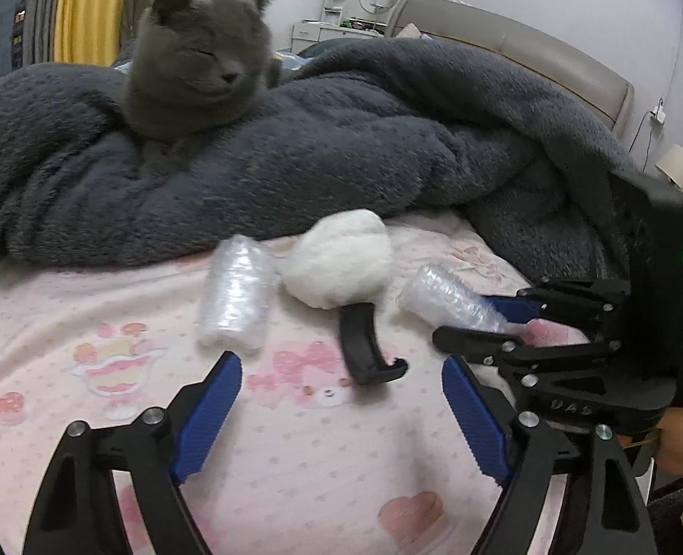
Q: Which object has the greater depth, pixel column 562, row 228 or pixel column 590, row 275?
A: Pixel column 562, row 228
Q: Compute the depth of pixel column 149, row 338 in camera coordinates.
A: 5.4in
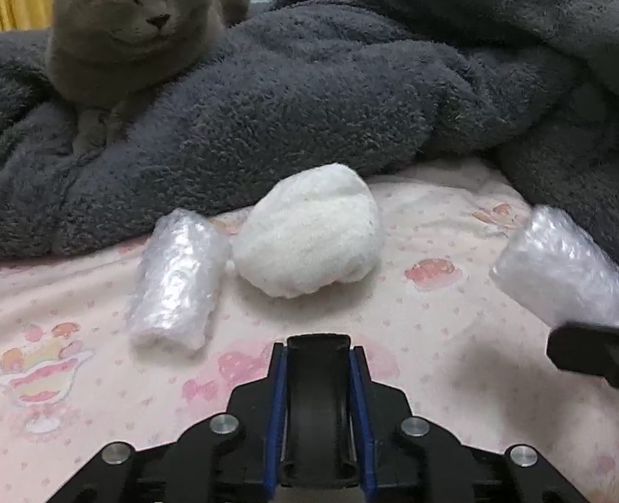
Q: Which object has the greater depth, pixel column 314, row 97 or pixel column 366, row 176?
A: Pixel column 366, row 176
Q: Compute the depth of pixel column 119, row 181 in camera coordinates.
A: 6.9in
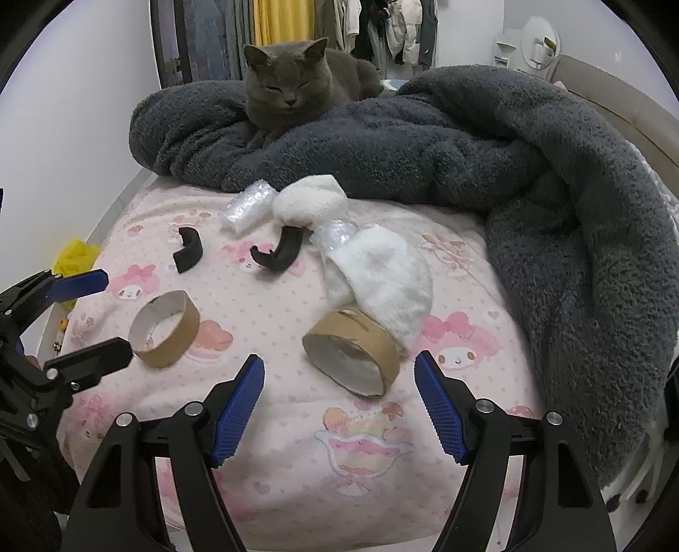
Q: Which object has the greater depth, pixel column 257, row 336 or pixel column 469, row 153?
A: Pixel column 469, row 153
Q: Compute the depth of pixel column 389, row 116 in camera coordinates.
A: 10.8in
